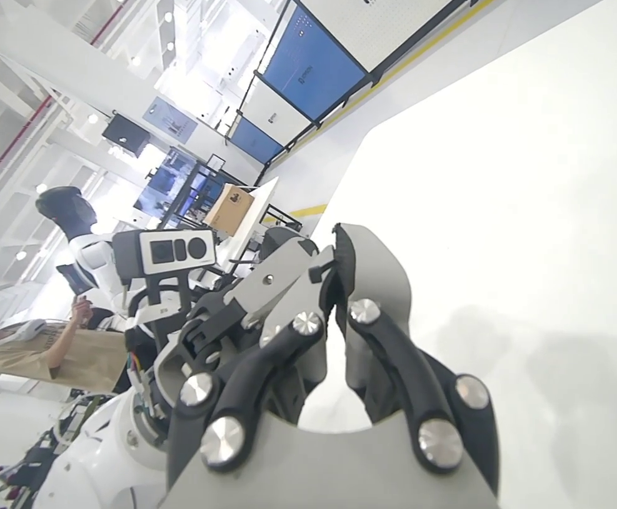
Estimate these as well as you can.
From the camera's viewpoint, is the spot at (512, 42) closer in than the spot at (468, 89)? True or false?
false
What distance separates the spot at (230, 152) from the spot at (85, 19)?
Roughly 287 centimeters in a straight line.
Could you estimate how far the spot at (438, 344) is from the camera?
It's about 25 centimeters away.
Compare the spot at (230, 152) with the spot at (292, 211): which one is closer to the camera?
The spot at (292, 211) is the nearer one.
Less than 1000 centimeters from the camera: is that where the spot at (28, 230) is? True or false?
true
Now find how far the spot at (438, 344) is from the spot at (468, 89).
That's roughly 38 centimeters.
